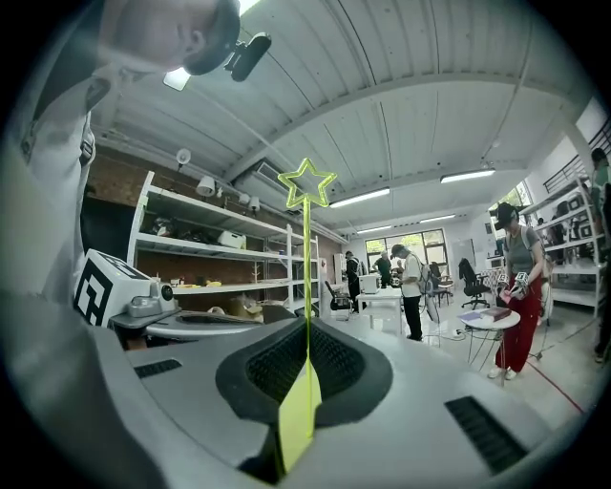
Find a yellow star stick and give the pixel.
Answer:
(306, 273)

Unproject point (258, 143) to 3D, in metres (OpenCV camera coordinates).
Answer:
(-0.739, -1.487, 1.802)

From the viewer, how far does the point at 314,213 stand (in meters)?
4.40

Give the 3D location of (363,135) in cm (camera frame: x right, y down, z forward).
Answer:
(79.6, -159.1, 171.8)

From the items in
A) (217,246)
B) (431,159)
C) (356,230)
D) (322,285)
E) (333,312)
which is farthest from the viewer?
(356,230)

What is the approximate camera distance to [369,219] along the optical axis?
15.591 ft

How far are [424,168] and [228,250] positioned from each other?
3.73m

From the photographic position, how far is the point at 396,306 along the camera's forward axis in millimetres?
1658

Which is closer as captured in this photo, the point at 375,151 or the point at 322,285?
the point at 375,151

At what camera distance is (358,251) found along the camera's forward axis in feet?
20.34

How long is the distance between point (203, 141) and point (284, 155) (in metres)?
1.25

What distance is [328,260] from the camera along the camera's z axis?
5560mm

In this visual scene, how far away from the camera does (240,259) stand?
7.632ft

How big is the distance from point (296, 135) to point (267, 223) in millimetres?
1961

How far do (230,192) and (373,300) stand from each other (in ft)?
9.58

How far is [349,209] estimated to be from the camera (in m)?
4.19

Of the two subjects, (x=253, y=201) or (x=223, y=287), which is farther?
(x=253, y=201)

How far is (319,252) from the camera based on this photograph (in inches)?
197.33
